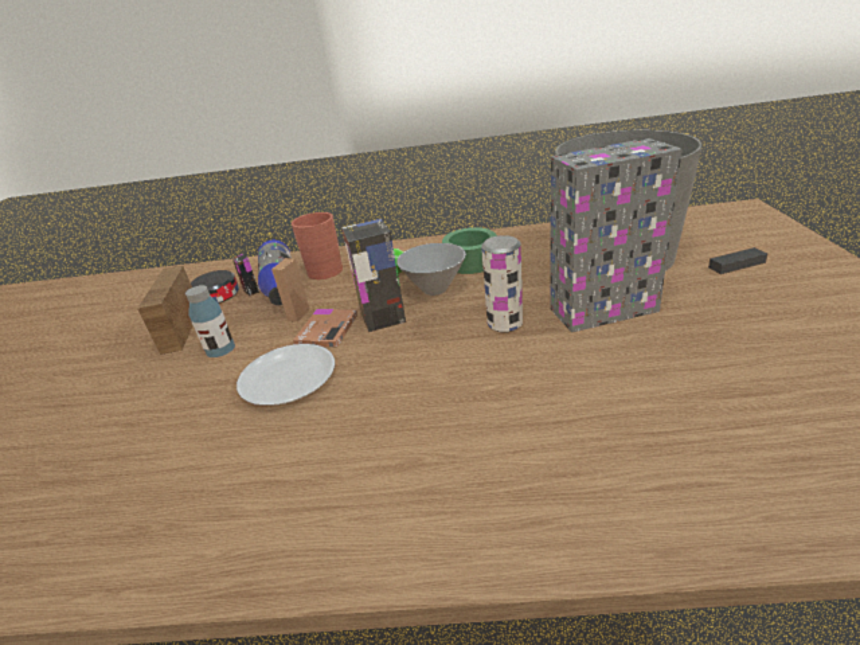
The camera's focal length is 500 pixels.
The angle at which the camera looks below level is 32 deg.
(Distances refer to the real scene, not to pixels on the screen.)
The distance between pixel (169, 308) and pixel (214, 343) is 10 cm.
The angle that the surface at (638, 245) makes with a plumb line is 0 deg.
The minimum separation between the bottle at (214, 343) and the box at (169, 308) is 4 cm.
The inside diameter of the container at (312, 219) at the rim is 7 cm.
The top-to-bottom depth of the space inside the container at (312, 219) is 10 cm.
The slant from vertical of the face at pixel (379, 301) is 0 deg.
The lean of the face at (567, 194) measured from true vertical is 0 deg.
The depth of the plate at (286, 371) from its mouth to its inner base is 1 cm.
